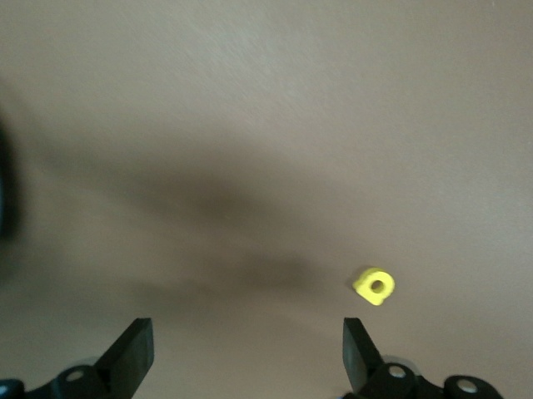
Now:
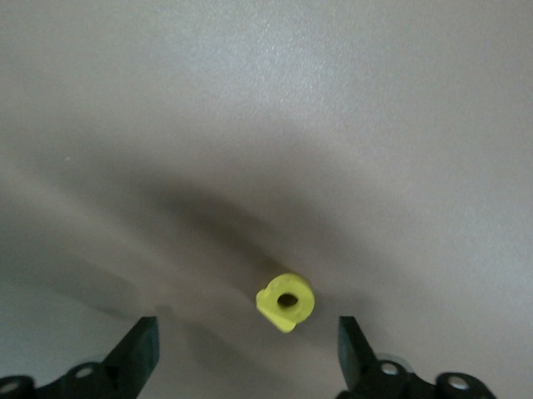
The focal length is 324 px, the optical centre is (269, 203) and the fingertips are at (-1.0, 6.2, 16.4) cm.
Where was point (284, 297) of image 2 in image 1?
[373, 283]
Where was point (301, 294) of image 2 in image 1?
[385, 280]
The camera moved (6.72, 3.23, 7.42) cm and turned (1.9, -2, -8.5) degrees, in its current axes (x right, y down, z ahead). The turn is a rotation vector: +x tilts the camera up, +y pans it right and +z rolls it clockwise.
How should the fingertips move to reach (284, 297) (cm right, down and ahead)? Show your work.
Same point in image 1: (373, 283)
Lens distortion: small
With the camera's turn undone = (373, 283) rotated by (-1.9, 2, 8.5) degrees = (373, 311)
Disparity in x = 373 − 284 = 89 px
Pixels from centre = 373 − 269 = 104 px
Depth = (focal length × move right − pixels from centre × move ahead) / disparity = (324 × 6.72 − 104 × 7.42) / 89 = (2177.28 − 771.68) / 89 = 1405.6 / 89 = 15.8 cm
Right of the camera = (x − centre x) × depth / focal length = (284 − 269) × 15.8 / 324 = 0.7 cm
Down from the camera = (y − centre y) × depth / focal length = (297 − 203) × 15.8 / 324 = 4.6 cm
From the fingertips = (right, down, depth) − fingertips = (0.7, 4.6, 15.8) − (-1.0, 6.2, 16.4) = (1.7, -1.6, -0.6) cm
If I closed now, would that point be between the fingertips? maybe
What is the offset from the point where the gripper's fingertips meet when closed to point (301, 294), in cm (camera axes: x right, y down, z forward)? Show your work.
Same point in image 1: (385, 280)
Lens distortion: small
With the camera's turn undone = (385, 280) rotated by (-1.9, 2, 8.5) degrees = (385, 310)
Disparity in x = 385 − 301 = 84 px
Pixels from centre = 385 − 269 = 116 px
Depth = (focal length × move right − pixels from centre × move ahead) / disparity = (324 × 6.72 − 116 × 7.42) / 84 = (2177.28 − 860.72) / 84 = 1316.56 / 84 = 15.7 cm
Right of the camera = (x − centre x) × depth / focal length = (301 − 269) × 15.7 / 324 = 1.6 cm
Down from the camera = (y − centre y) × depth / focal length = (294 − 203) × 15.7 / 324 = 4.4 cm
From the fingertips = (right, down, depth) − fingertips = (1.6, 4.4, 15.7) − (-1.0, 6.2, 16.4) = (2.6, -1.8, -0.7) cm
If I closed now, would that point be between the fingertips? maybe
